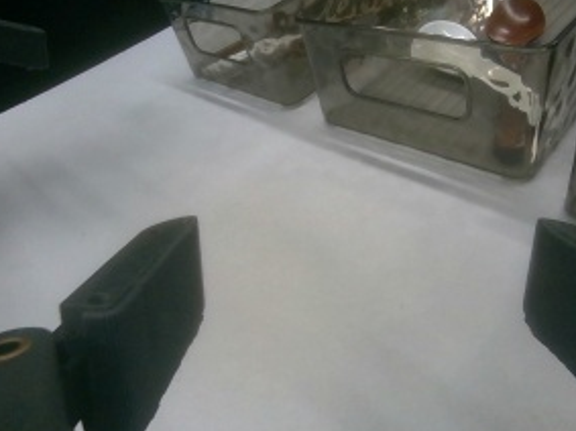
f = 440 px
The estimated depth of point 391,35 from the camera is twenty-two centimetres.
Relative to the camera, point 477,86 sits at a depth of twenty-one centimetres.
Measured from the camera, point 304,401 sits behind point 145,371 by eleven centimetres.
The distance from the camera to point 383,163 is twenty-seven centimetres.
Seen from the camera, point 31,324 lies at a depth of twenty-five centimetres.
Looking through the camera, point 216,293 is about twenty-three centimetres away.
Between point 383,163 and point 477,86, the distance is eight centimetres.
